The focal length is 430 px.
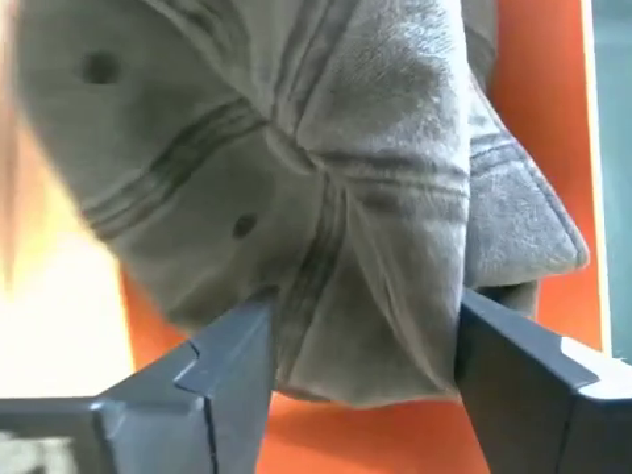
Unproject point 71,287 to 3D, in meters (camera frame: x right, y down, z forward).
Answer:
(-0.143, 0.030, 0.254)

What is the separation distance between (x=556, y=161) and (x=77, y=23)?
0.16 m

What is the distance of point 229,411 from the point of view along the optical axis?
0.07 metres

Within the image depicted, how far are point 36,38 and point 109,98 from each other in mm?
20

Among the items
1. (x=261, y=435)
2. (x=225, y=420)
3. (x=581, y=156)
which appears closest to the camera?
(x=225, y=420)

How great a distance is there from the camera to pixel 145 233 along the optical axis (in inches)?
4.66

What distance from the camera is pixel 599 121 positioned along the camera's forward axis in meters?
0.26

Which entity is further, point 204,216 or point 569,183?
point 569,183

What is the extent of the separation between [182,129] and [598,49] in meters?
0.27

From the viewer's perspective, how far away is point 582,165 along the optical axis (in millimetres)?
146

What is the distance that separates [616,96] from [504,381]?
10.41 inches

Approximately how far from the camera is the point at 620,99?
260 mm

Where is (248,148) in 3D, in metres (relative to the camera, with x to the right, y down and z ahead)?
(-0.018, -0.024, 0.114)

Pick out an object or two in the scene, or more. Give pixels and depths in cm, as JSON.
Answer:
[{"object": "grey hat", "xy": [306, 173], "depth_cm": 10.8}]

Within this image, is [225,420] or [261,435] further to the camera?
[261,435]

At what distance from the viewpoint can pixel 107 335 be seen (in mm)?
257

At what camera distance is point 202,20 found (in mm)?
97

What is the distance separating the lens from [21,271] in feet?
0.83
